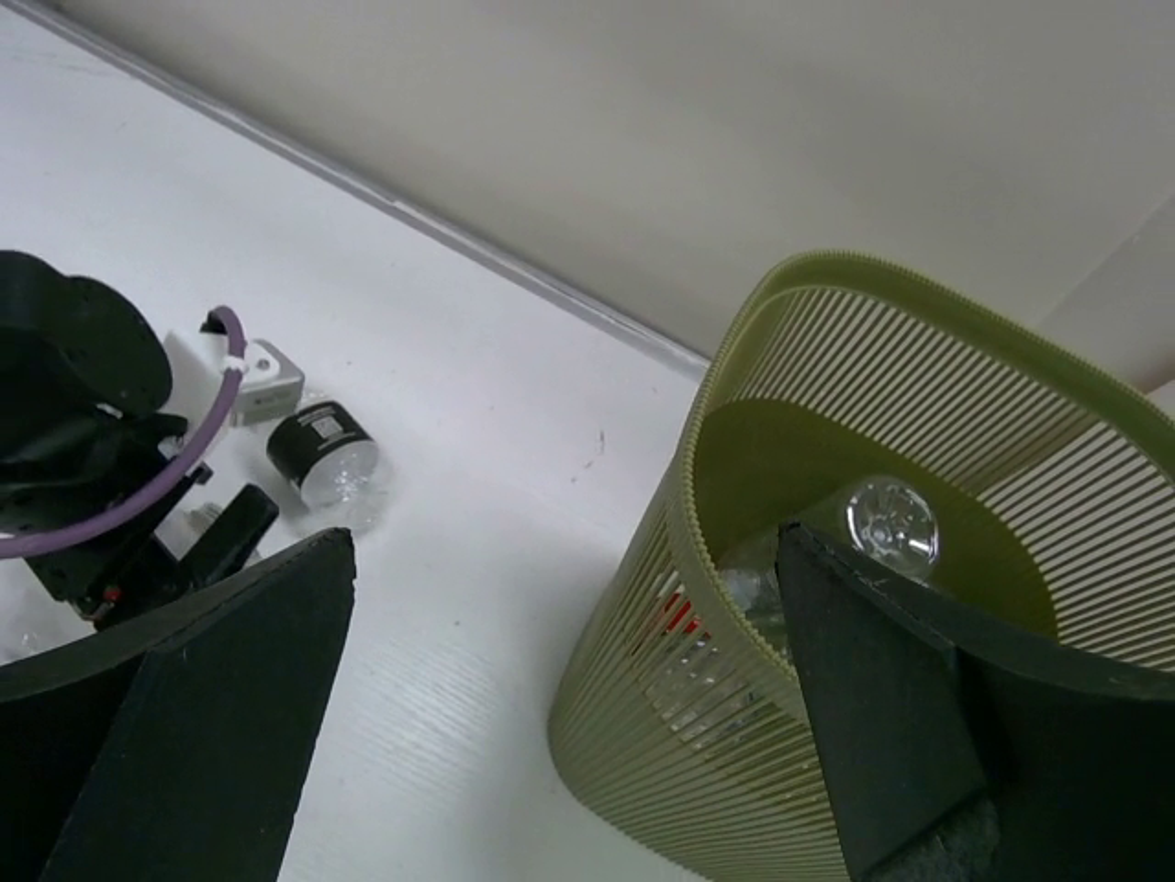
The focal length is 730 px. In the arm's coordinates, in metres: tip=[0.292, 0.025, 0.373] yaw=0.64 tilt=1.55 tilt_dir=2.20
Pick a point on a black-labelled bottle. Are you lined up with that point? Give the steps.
Black-labelled bottle: pixel (327, 456)
Spot straight below the gripper: (405, 850)
Error right in the image ≈ -0.088 m
Error up in the image ≈ 0.215 m
Image right, in the arm's axes = (cos(yaw), sin(yaw)) = (cos(0.64), sin(0.64)) = (0.802, 0.597)
Image up, in the arm's axes = (-sin(yaw), cos(yaw)) = (-0.597, 0.802)
Move = error right × image right + error up × image up = -0.088 × (0.802, 0.597) + 0.215 × (-0.597, 0.802) = (-0.199, 0.120) m
New position = tip + move = (0.292, 0.025) + (-0.199, 0.120) = (0.093, 0.145) m
Distance to move = √((-0.199)² + 0.120²) = 0.232 m
Lined up (within 0.02 m)? 0.232 ≥ 0.02, so no
